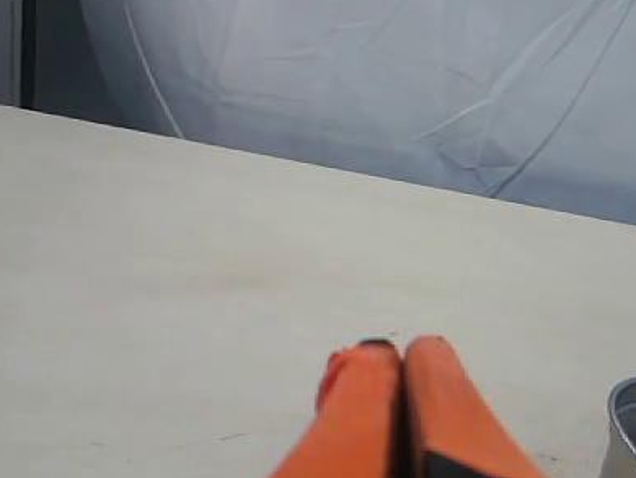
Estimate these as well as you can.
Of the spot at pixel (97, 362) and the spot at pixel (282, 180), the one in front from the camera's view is the spot at pixel (97, 362).
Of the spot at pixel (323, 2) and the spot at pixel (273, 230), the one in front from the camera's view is the spot at pixel (273, 230).
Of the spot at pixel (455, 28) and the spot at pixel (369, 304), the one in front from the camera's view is the spot at pixel (369, 304).
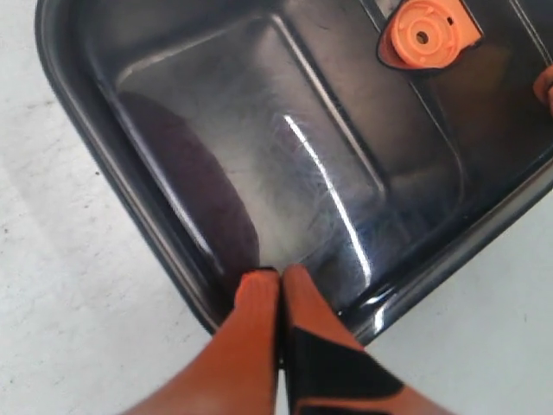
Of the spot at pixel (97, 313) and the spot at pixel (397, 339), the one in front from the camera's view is the spot at pixel (97, 313).
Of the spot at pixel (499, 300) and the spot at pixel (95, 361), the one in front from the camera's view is the spot at pixel (95, 361).
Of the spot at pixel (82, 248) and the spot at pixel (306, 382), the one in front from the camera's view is the spot at pixel (306, 382).
